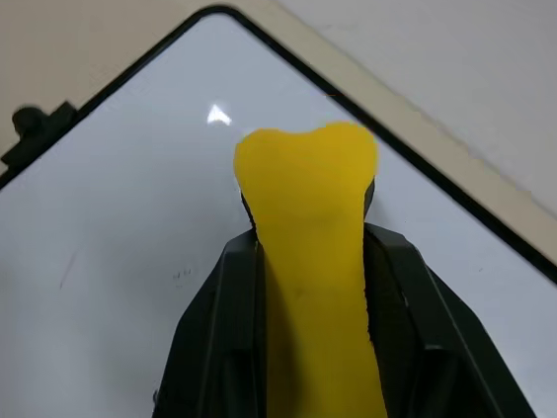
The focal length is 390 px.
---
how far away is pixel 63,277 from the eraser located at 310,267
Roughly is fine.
~8 cm

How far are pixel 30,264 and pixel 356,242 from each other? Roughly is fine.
About 11 cm apart.

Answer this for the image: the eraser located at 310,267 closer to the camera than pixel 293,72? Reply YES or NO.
YES

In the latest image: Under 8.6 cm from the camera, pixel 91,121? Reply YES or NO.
NO

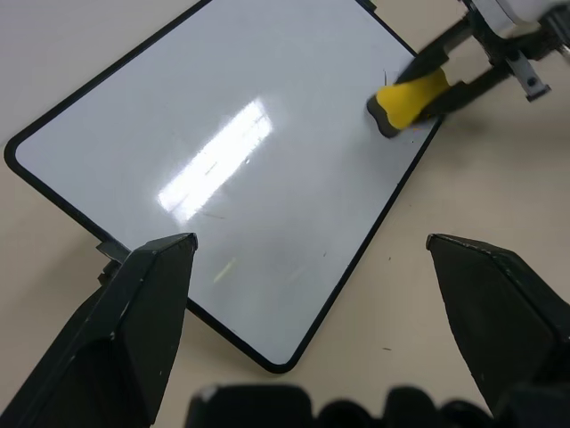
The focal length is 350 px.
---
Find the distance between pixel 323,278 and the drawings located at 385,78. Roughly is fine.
Close to 17 cm.

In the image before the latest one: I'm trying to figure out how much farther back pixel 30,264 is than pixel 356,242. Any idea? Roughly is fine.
Looks like 4 cm.

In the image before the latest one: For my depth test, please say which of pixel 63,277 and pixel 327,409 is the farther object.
Looks like pixel 63,277.

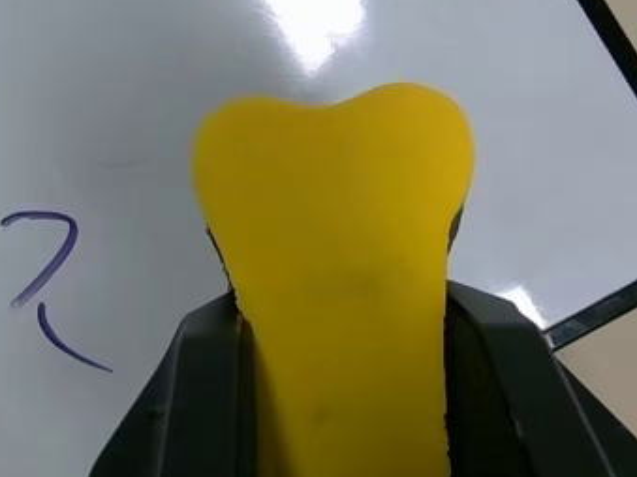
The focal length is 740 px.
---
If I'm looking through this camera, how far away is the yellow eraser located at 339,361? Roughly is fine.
8 cm from the camera.

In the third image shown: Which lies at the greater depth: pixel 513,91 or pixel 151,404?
My answer is pixel 513,91.

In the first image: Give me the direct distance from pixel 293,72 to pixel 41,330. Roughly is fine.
Roughly 11 cm in a straight line.

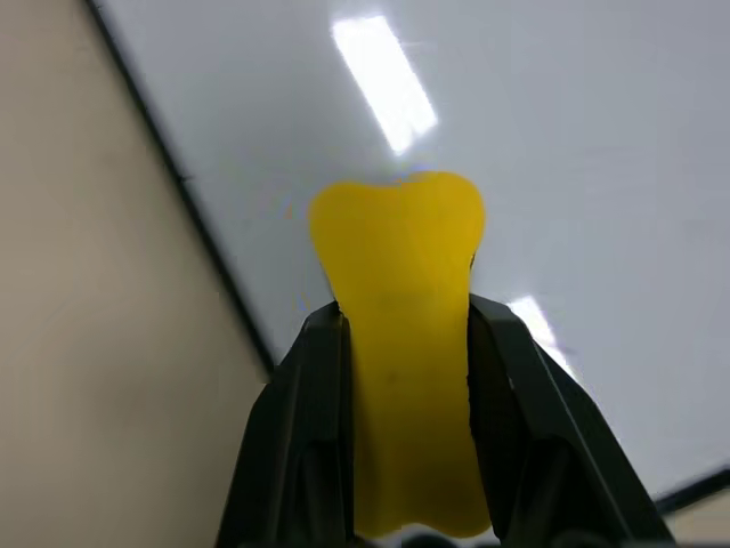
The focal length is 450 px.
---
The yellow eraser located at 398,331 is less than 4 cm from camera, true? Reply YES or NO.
NO

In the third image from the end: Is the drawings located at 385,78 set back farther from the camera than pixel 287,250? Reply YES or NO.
YES

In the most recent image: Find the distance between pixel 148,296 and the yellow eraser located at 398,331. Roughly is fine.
The distance is about 6 cm.

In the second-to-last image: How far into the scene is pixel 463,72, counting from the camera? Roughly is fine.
17 cm, roughly.

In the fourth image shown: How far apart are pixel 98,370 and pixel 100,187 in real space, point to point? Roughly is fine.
I'd say 4 cm.

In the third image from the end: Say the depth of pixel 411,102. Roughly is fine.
About 26 cm.

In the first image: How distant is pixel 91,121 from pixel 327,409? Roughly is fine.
Just about 12 cm.

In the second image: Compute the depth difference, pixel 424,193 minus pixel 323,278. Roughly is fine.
By about 4 cm.

